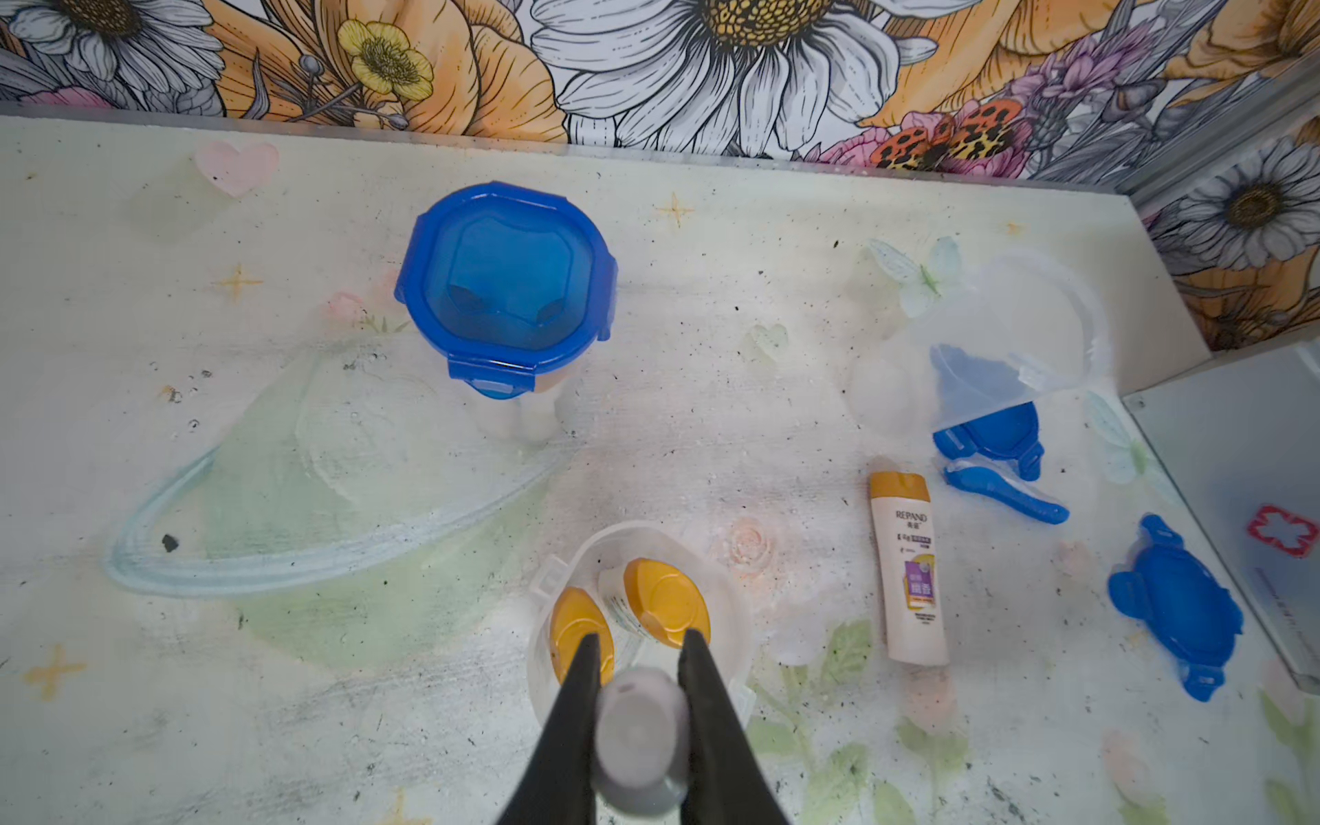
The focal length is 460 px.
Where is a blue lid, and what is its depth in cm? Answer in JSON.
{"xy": [507, 285], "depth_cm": 19.1}
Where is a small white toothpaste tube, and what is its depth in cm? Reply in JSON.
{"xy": [639, 743], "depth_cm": 6.6}
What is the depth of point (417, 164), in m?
0.370
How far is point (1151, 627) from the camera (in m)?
0.368
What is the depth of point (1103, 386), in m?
0.447
